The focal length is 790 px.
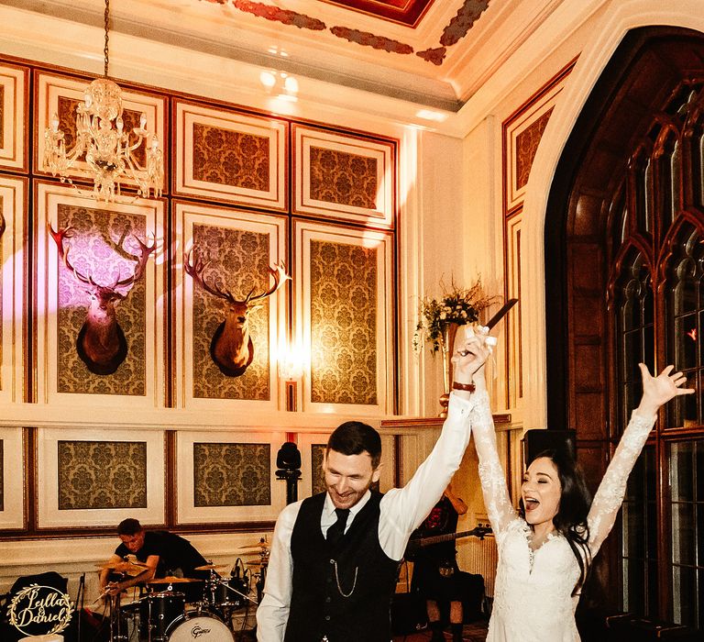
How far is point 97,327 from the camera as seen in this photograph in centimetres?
669

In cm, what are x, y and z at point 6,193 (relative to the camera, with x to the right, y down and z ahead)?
(-289, -107, 658)

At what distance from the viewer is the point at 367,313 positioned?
7.95 m

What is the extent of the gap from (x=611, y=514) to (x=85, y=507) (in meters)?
4.96

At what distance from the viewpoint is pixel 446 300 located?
7.46 m

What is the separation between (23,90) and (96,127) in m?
1.85

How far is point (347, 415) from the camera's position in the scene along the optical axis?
7598 mm

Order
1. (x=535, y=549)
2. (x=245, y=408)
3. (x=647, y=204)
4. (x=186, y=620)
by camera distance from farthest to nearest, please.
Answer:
(x=245, y=408), (x=647, y=204), (x=186, y=620), (x=535, y=549)

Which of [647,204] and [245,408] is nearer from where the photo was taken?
[647,204]

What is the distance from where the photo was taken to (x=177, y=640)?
5094 millimetres

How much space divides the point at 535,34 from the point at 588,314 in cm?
251

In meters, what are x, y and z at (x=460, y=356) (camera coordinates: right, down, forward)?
(0.33, 0.11, 2.41)

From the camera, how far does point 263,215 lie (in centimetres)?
757

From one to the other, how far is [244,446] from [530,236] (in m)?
3.17

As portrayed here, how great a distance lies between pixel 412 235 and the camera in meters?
8.13

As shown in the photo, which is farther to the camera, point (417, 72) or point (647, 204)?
point (417, 72)

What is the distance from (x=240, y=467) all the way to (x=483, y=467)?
4557 millimetres

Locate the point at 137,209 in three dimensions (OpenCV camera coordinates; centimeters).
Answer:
(-193, -100, 707)

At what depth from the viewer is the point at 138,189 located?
23.2 ft

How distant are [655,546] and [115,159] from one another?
473 cm

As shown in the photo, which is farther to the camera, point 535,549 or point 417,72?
point 417,72

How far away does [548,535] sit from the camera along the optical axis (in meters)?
2.83

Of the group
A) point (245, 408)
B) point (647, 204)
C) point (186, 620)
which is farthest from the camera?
point (245, 408)
